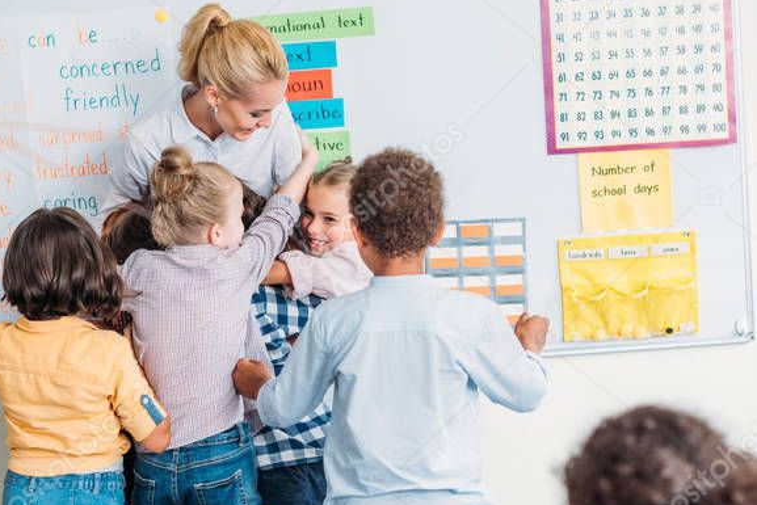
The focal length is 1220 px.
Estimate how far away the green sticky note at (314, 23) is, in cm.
302.9
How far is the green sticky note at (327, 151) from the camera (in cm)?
306.2
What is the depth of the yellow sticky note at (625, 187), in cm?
307.2
